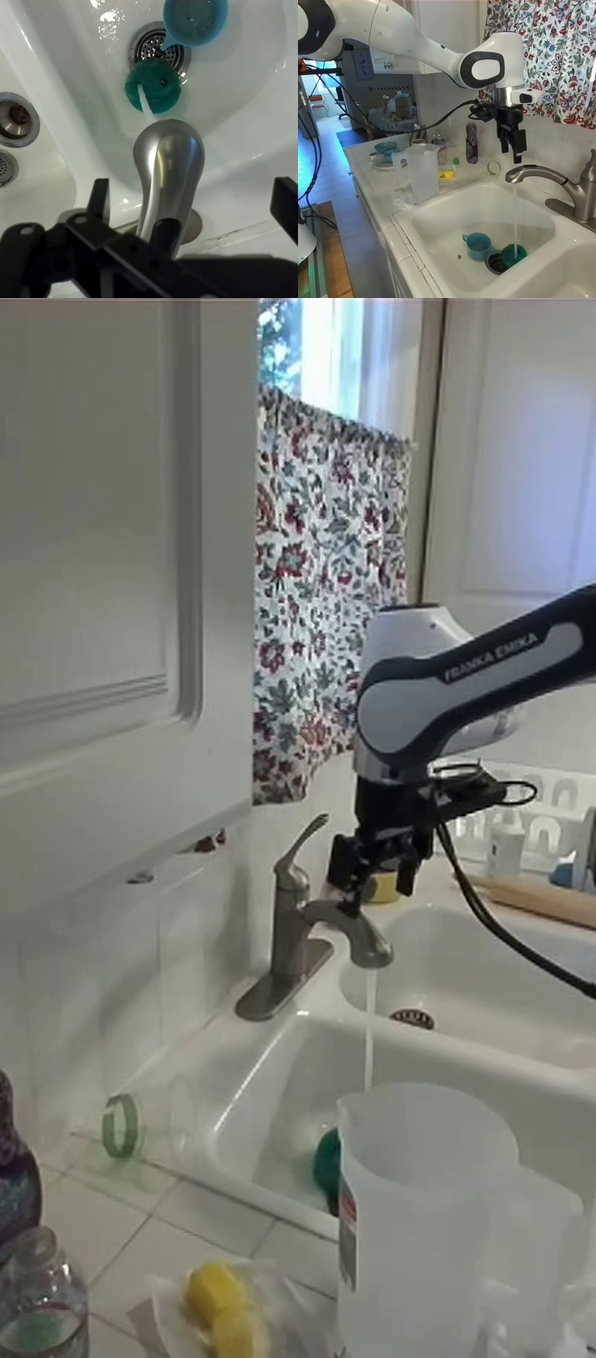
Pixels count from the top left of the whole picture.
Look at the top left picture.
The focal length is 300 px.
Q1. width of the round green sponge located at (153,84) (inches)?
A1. 4.0 in

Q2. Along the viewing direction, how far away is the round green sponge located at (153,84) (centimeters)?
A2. 53.7 cm

